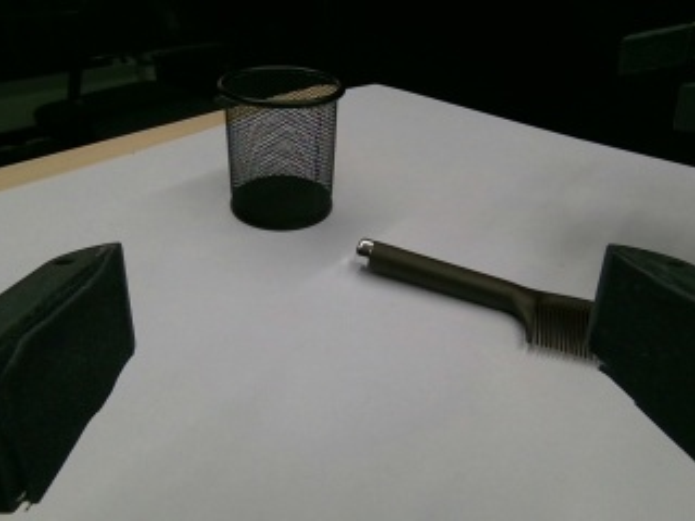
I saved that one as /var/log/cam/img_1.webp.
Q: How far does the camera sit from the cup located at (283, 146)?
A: Roughly 31.9 cm.
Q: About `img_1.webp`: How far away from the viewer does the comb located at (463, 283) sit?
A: Looks like 29.8 cm.
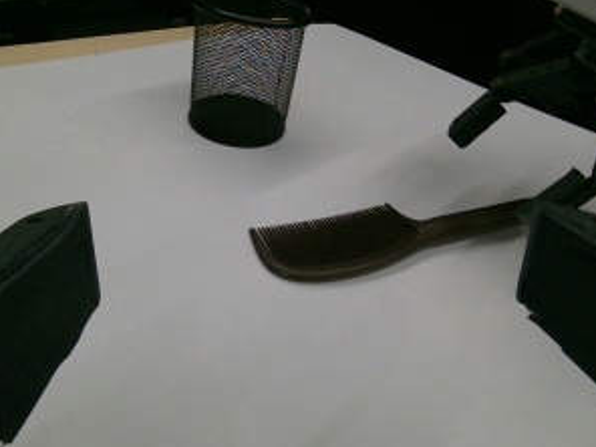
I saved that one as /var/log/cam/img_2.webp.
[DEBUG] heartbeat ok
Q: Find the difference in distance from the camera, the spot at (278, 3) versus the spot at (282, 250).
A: Around 8.2 cm deeper.
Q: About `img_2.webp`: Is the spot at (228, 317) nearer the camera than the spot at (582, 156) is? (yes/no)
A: yes
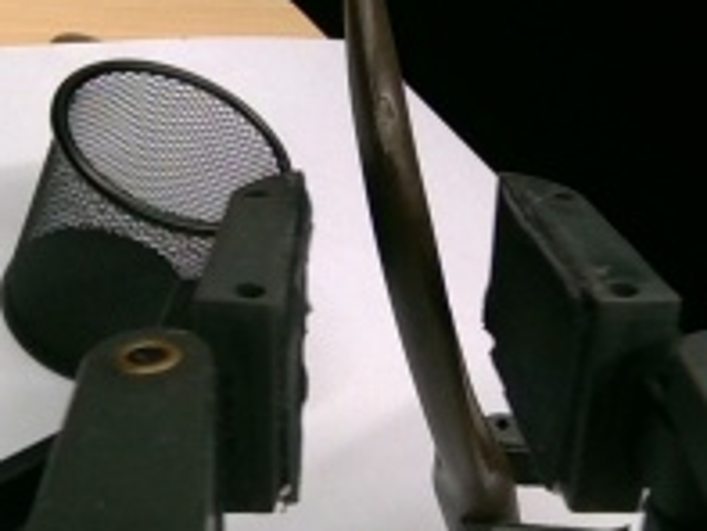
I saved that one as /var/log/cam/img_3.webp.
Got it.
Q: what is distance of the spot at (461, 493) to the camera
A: 16.6 cm, roughly.
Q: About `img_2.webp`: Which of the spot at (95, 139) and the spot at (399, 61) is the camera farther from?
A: I'd go with the spot at (399, 61).
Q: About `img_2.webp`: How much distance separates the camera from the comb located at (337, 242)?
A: Close to 27.4 cm.
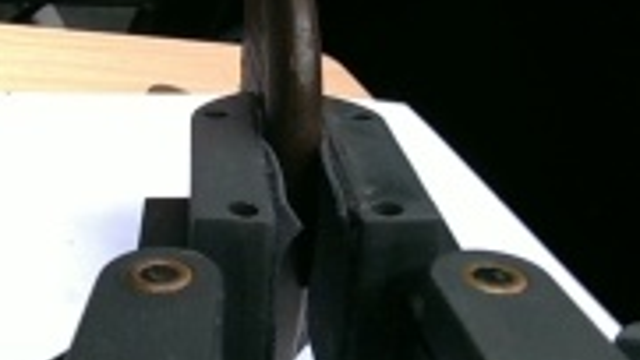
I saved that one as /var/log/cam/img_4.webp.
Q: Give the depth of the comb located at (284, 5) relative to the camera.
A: It's about 9.9 cm away.
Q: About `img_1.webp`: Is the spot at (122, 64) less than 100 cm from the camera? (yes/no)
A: no
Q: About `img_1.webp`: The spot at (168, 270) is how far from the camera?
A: The camera is 30.9 cm from the spot at (168, 270).
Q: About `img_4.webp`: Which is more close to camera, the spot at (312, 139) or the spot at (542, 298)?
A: the spot at (542, 298)
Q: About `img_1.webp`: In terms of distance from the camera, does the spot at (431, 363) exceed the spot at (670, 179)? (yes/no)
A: no
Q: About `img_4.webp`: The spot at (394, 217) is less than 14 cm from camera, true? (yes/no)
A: yes
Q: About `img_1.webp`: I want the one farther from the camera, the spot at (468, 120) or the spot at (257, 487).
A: Looks like the spot at (468, 120).
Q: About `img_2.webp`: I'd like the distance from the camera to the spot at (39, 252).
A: Roughly 6.9 cm from the viewpoint.
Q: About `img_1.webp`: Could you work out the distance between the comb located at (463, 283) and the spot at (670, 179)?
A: Just about 33.2 cm.
